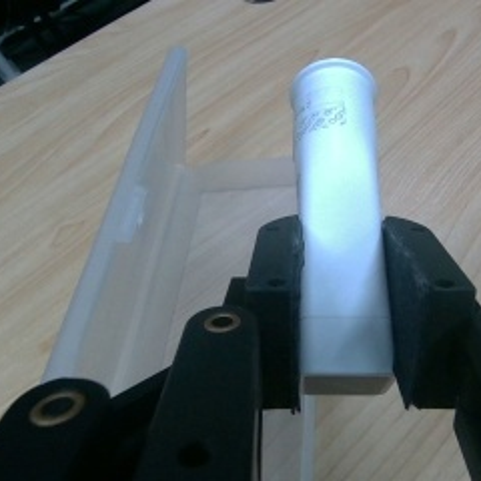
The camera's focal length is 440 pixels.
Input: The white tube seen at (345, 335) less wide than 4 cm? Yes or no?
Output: yes
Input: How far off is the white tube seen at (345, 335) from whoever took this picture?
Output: 90 mm
